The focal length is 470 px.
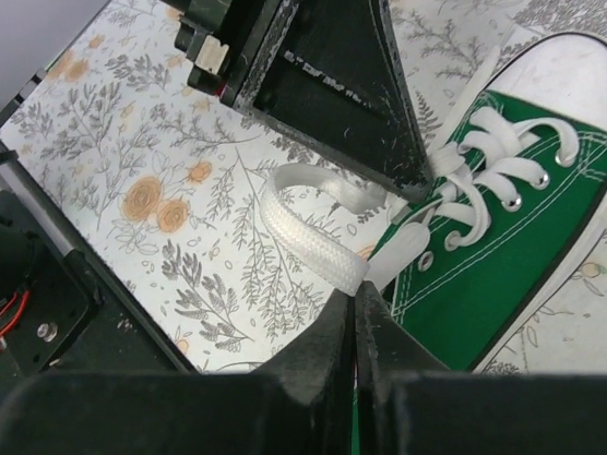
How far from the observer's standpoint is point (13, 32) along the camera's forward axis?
60.3 cm

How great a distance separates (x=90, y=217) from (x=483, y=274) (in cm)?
33.3

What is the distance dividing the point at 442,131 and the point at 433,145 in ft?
0.04

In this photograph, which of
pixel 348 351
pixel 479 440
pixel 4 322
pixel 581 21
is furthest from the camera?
pixel 4 322

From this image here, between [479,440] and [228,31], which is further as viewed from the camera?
[228,31]

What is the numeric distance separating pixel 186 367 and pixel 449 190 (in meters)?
0.20

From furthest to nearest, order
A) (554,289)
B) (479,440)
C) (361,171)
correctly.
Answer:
(554,289) → (361,171) → (479,440)

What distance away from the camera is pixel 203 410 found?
3.4cm

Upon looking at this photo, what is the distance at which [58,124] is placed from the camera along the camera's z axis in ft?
1.63

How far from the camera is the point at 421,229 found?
178mm

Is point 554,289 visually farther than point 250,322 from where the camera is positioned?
No

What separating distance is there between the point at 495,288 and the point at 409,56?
0.19 m

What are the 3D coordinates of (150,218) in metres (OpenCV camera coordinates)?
(-0.117, -0.007, 0.380)

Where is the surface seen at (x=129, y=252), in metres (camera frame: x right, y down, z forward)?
(-0.131, 0.019, 0.376)

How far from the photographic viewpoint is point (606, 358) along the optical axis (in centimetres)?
20.1

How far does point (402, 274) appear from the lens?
0.20 m

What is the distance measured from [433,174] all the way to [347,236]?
97 millimetres

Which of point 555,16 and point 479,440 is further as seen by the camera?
point 555,16

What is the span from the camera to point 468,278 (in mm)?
204

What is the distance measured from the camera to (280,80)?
0.17m

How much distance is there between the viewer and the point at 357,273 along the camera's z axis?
131 millimetres

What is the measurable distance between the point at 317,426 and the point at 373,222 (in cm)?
24.4

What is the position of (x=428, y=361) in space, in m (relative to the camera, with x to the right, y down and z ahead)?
(0.023, 0.024, 0.083)
